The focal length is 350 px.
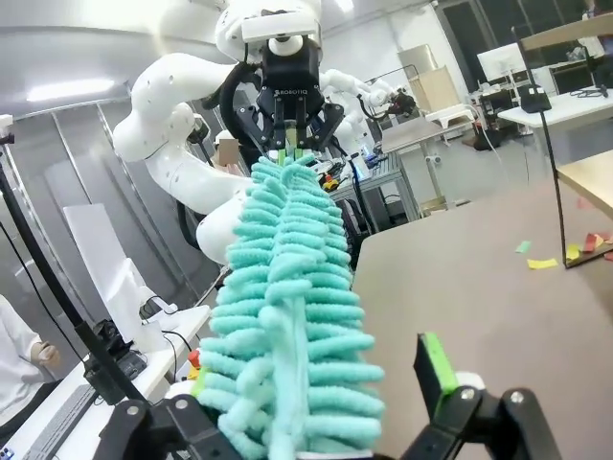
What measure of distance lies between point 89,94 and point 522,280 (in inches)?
161.83

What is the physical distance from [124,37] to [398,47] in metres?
4.47

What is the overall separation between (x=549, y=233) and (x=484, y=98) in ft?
15.03

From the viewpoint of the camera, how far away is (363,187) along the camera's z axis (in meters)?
2.04

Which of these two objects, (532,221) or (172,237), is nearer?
(532,221)

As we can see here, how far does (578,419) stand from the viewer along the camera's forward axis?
0.759 ft

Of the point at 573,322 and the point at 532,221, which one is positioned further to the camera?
the point at 532,221

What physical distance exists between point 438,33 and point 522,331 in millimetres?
6223

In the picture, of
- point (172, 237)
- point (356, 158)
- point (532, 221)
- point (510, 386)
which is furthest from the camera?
point (172, 237)

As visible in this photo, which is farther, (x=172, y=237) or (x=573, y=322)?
(x=172, y=237)

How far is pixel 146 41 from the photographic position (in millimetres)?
2737

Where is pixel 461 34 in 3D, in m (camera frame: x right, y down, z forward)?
(2.728, -3.616, 4.909)

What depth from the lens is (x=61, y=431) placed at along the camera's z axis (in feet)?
2.04

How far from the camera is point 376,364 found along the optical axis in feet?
1.54

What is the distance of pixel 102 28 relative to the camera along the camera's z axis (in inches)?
76.52

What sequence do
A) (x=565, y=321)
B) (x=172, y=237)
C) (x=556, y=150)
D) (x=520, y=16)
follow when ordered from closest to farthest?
(x=565, y=321)
(x=556, y=150)
(x=172, y=237)
(x=520, y=16)

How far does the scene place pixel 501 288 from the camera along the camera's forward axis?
480mm

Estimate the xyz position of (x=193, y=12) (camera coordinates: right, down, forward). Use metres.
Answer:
(-1.082, -2.166, 2.670)

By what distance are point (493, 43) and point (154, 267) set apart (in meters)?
6.53

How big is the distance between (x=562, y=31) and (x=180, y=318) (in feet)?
3.76

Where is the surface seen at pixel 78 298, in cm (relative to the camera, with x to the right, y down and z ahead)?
(-204.2, 52.6, 256.9)

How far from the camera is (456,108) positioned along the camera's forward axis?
5.966ft

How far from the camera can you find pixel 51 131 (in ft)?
8.49
